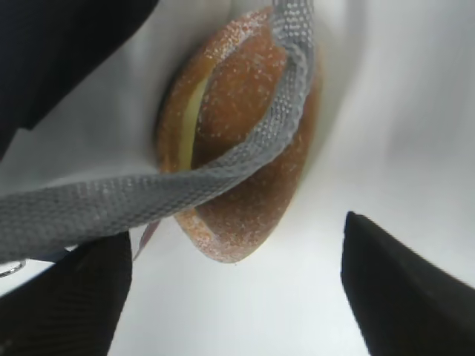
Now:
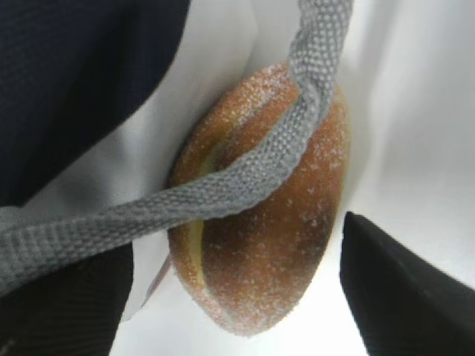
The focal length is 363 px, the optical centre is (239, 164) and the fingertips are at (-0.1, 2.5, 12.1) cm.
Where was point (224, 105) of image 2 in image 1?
[207, 45]
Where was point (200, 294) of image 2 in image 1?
[191, 221]
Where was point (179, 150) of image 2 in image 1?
[168, 85]
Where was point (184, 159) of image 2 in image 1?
[173, 93]
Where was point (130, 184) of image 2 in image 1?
[130, 109]
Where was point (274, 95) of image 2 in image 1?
[253, 32]
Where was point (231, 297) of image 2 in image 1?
[219, 214]
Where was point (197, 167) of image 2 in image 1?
[186, 99]
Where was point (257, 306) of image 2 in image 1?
[242, 221]
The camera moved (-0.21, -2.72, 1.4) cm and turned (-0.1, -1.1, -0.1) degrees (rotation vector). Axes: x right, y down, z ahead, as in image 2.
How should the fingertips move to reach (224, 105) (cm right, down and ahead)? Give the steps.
In image 1: (207, 45)
Lens distortion: small
With the camera's turn undone = (207, 45) rotated by (0.1, 1.1, 0.1) degrees = (214, 44)
Parallax in y = 44 − 105 = -61 px
Pixels from centre = 44 − 164 = -120 px
Depth = (focal length × move down − pixels from centre × move ahead) ÷ parallax = (363 × (-2.72) − (-120) × 1.4) ÷ (-61) = (-987.36 − (-168)) ÷ (-61) = -819.36 ÷ (-61) = 13.4 cm
Right of the camera = (x − centre x) × depth ÷ focal length = (224 − 239) × 13.4 ÷ 363 = -0.6 cm
Down from the camera = (y − centre y) × depth ÷ focal length = (105 − 164) × 13.4 ÷ 363 = -2.2 cm
Offset = (right, down, depth) − fingertips = (-0.6, -2.2, 13.4) − (-0.1, 2.5, 12.1) = (-0.5, -4.7, 1.3) cm
If I closed now, would that point be between the fingertips? no
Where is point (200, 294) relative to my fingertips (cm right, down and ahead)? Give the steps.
In image 1: (191, 221)
Lens distortion: small
With the camera's turn undone = (191, 221) rotated by (0.1, 1.1, 0.1) degrees = (198, 220)
Parallax in y = 220 − 294 = -74 px
Pixels from centre = 220 − 164 = 56 px
Depth = (focal length × move down − pixels from centre × move ahead) ÷ parallax = (363 × (-2.72) − 56 × 1.4) ÷ (-74) = (-987.36 − 78.4) ÷ (-74) = -1065.76 ÷ (-74) = 14.4 cm
Right of the camera = (x − centre x) × depth ÷ focal length = (200 − 239) × 14.4 ÷ 363 = -1.5 cm
Down from the camera = (y − centre y) × depth ÷ focal length = (294 − 164) × 14.4 ÷ 363 = 5.2 cm
Offset = (right, down, depth) − fingertips = (-1.5, 5.2, 14.4) − (-0.1, 2.5, 12.1) = (-1.4, 2.7, 2.3) cm
If I closed now, would that point be between the fingertips? no
